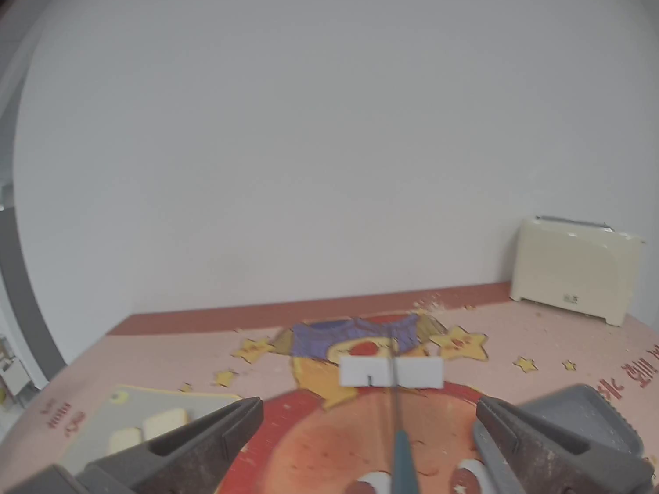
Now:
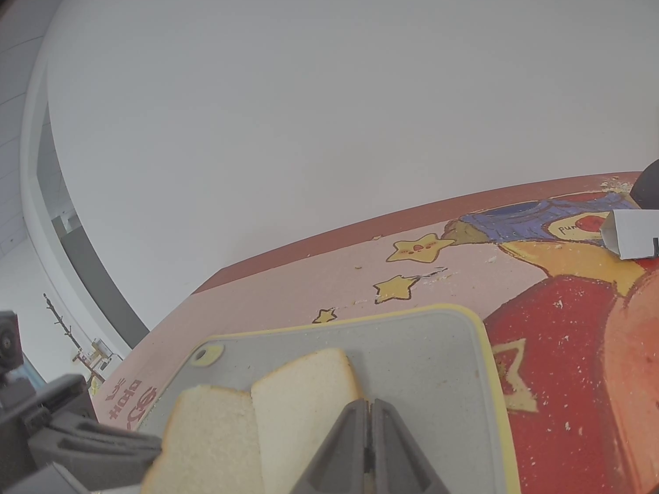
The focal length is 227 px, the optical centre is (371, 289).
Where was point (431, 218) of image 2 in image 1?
[280, 319]
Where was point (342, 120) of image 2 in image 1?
[232, 230]
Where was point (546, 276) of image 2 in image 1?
[295, 387]
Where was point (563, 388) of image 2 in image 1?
[257, 446]
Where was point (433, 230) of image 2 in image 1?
[270, 333]
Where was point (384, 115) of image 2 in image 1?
[262, 234]
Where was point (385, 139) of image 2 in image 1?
[260, 251]
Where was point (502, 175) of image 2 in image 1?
[343, 288]
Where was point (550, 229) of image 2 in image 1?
[330, 350]
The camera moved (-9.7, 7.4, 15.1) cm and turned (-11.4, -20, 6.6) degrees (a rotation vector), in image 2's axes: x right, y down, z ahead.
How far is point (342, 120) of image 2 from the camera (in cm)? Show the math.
Match in image 1: (232, 230)
Lens distortion: too large to triangulate
Depth: about 28.4 cm
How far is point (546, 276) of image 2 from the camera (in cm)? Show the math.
Match in image 1: (295, 387)
Lens distortion: too large to triangulate
Depth: about 12.2 cm
